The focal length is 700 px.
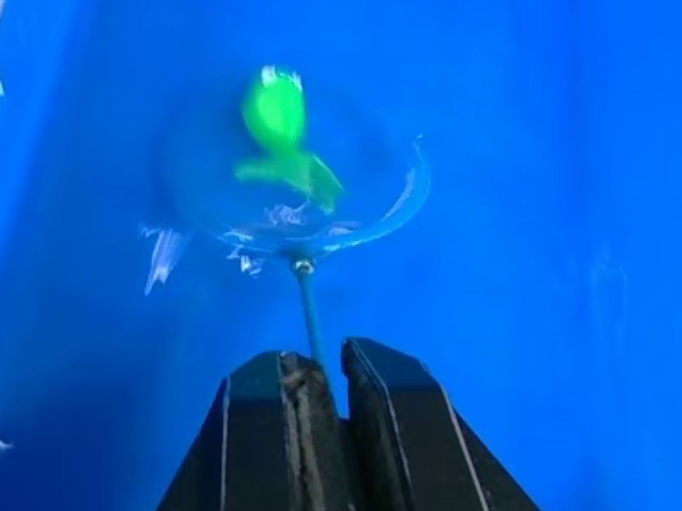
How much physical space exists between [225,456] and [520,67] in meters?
0.220

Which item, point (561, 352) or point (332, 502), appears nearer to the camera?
point (332, 502)

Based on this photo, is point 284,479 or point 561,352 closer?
point 284,479

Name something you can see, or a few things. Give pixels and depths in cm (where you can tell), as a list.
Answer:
- green fish (282, 140): 18.6 cm
- net (299, 197)

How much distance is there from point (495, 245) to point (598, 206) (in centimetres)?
4.7

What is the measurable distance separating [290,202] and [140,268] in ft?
0.152

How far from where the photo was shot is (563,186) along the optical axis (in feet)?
0.787

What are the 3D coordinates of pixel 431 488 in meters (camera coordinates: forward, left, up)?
(0.063, -0.008, -0.021)

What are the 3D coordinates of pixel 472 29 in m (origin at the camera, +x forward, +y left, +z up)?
(0.250, -0.045, 0.078)

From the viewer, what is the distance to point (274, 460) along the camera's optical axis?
0.212 feet

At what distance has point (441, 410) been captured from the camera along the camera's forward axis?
0.072m

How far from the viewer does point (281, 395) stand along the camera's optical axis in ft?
0.241

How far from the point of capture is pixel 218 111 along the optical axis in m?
0.190

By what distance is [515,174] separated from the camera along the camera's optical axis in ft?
0.767

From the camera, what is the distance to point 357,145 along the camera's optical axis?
0.681 feet

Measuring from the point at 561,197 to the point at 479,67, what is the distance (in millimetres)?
52

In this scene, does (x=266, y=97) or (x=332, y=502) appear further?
(x=266, y=97)

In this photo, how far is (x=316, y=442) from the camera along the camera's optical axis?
0.224 ft
